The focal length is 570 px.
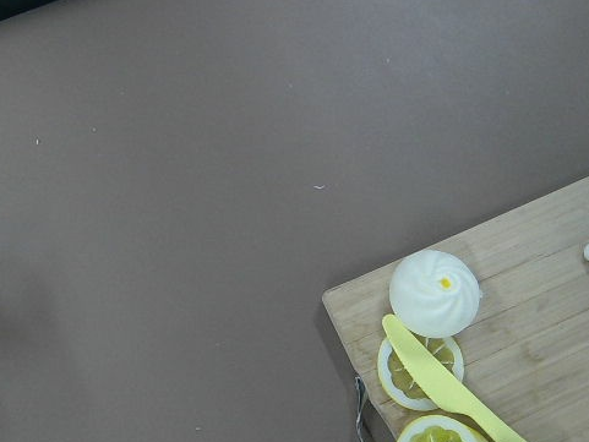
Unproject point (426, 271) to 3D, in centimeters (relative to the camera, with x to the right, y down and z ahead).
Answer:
(8.6, 3.3, 37.7)

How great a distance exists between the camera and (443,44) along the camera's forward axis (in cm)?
50.0

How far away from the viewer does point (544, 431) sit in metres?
0.379

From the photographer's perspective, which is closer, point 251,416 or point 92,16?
point 251,416

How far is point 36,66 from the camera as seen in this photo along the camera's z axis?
48.6 cm

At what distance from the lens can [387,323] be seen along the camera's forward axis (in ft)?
1.292

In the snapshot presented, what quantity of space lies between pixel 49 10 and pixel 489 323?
0.453 meters

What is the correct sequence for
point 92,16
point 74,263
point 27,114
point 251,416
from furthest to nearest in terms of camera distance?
1. point 92,16
2. point 27,114
3. point 74,263
4. point 251,416

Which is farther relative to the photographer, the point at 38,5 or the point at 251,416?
the point at 38,5

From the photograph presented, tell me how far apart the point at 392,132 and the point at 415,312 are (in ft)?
0.535

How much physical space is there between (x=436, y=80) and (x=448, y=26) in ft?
0.185

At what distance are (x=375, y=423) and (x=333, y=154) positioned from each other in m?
0.206

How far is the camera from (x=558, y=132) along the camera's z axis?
1.551 ft

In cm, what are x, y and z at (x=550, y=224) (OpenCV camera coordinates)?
(18.8, 0.3, 43.0)

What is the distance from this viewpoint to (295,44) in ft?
1.633

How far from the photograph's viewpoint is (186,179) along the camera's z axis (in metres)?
0.452

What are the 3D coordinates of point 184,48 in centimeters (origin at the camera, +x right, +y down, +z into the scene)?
(-9.6, -15.0, 49.4)

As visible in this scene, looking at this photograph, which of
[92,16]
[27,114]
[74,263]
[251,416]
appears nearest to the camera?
[251,416]

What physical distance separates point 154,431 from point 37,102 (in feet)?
0.945

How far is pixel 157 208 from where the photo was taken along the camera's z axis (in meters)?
0.443

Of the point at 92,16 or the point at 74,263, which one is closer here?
the point at 74,263

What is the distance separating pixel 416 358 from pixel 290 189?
15.9 centimetres

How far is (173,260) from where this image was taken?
0.429m
